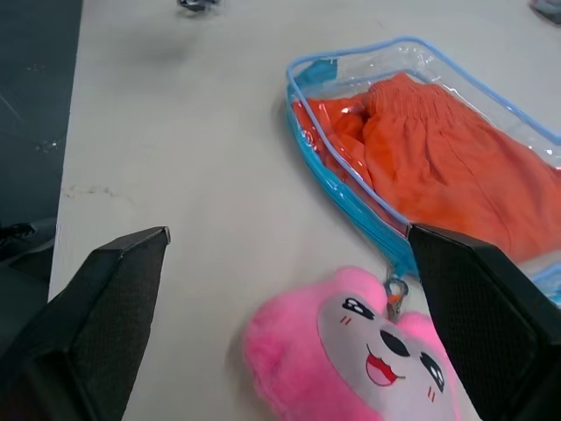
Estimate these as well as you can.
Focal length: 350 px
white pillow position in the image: No white pillow visible.
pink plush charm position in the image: 351,352
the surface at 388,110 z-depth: 285 mm.
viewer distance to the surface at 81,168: 259 mm.
